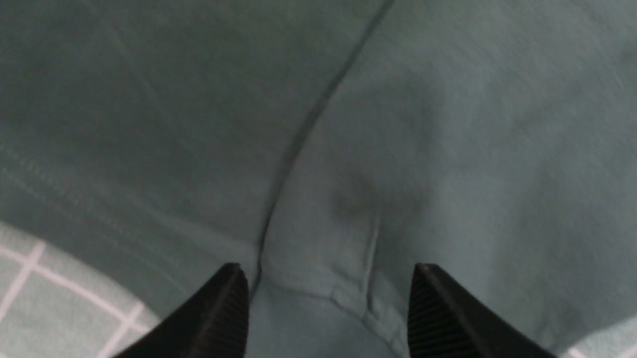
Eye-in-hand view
The spot at <326, 187> is at a depth of 14.4 cm.
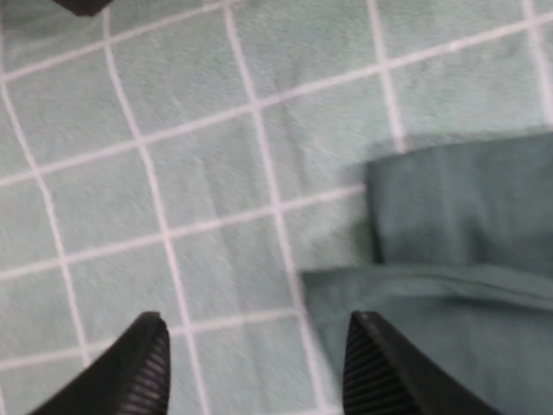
The spot at <15, 362> is at a depth of 22.4 cm.
